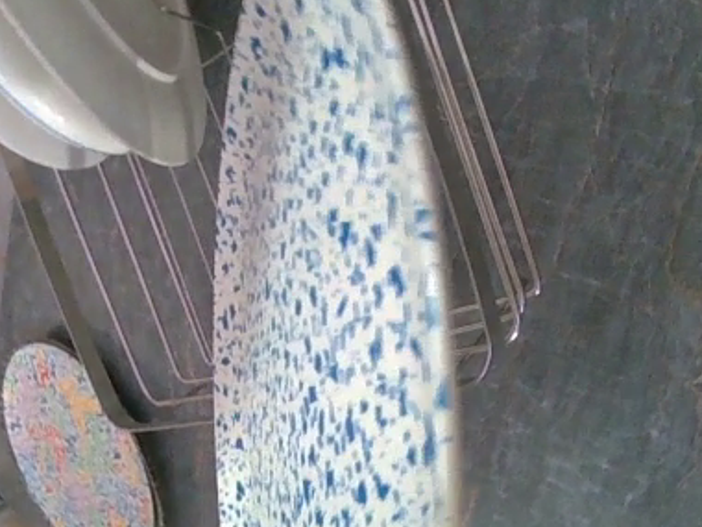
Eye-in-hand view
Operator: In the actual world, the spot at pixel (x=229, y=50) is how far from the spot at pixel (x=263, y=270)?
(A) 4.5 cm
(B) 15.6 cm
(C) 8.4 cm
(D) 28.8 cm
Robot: (D)
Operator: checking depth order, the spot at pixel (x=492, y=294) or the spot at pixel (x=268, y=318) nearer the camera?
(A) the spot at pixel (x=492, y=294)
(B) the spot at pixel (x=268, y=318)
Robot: (B)
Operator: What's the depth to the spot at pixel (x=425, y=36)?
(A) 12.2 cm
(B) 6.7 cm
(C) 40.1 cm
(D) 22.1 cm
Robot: (C)
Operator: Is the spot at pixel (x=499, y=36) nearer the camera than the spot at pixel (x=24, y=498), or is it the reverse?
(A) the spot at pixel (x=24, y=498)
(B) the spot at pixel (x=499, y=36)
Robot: (B)
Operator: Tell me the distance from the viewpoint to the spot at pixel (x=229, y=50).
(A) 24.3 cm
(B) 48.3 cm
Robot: (B)
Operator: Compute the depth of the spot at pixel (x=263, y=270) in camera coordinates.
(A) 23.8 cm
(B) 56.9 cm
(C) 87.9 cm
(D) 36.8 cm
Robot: (A)
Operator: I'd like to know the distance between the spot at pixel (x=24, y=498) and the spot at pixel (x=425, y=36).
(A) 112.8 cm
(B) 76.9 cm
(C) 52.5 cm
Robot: (B)
